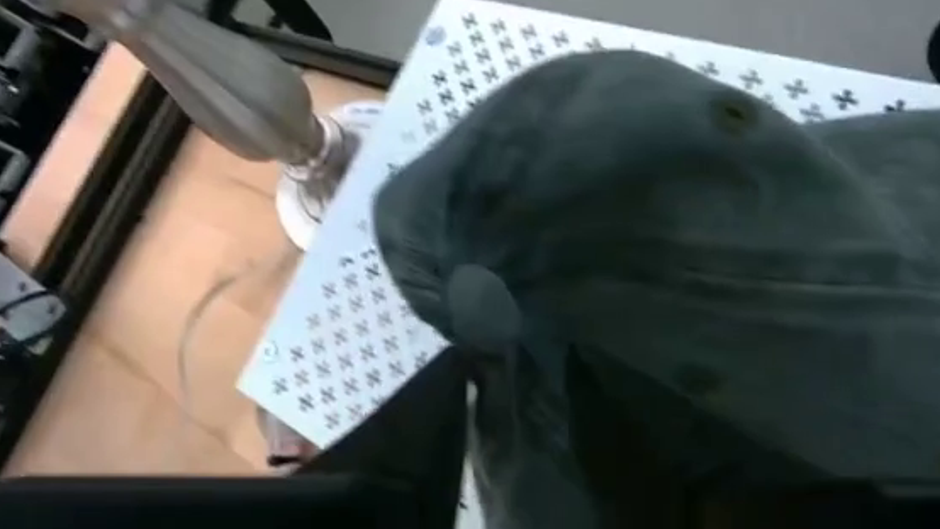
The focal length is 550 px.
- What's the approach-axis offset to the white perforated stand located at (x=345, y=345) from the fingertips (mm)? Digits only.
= 111
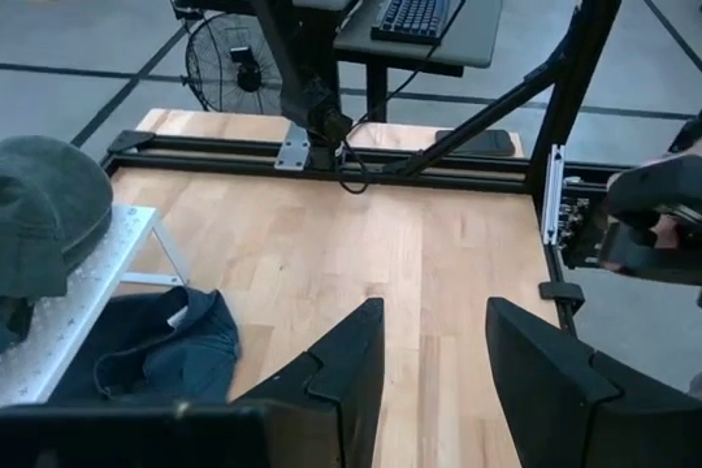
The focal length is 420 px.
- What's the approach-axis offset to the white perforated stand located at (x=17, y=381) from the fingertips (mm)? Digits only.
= 187
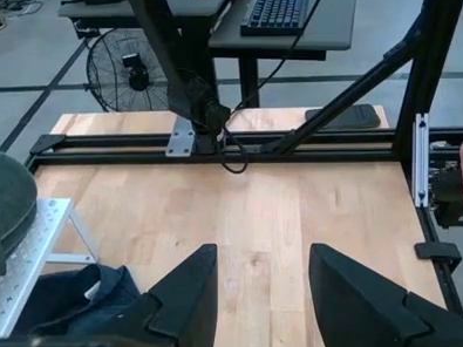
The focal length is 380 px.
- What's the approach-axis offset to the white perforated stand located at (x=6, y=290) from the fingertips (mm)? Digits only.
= 263
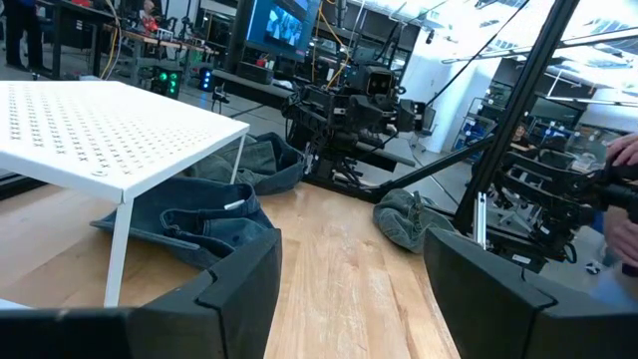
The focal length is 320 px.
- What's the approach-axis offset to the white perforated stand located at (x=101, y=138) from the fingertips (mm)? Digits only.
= 181
